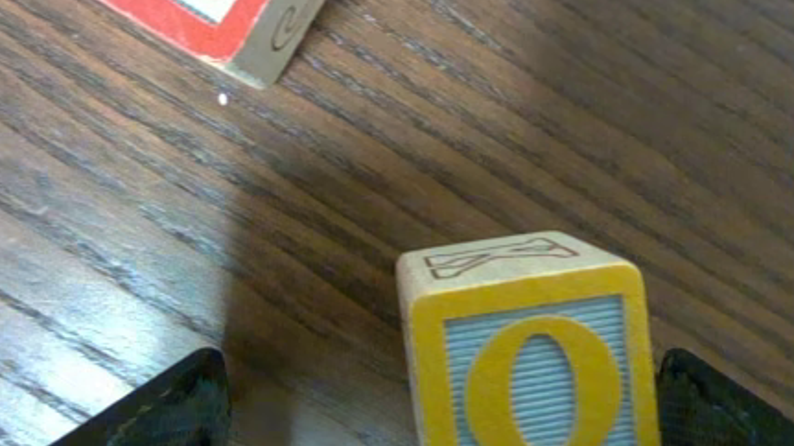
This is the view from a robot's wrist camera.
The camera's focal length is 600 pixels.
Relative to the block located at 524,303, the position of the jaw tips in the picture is lower.
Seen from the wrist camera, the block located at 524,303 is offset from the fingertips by 1 centimetre to the right.
